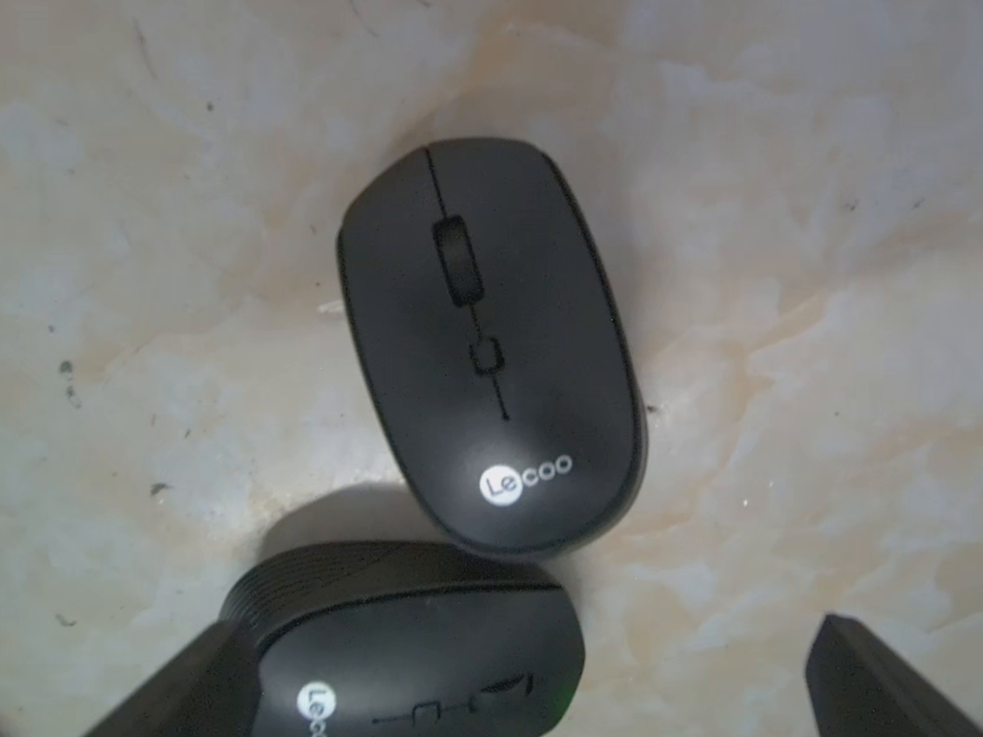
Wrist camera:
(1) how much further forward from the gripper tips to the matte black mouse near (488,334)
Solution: approx. 0.039 metres
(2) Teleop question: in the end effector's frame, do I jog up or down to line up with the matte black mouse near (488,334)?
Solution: up
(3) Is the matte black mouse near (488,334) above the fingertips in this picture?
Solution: yes
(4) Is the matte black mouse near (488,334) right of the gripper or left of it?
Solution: left
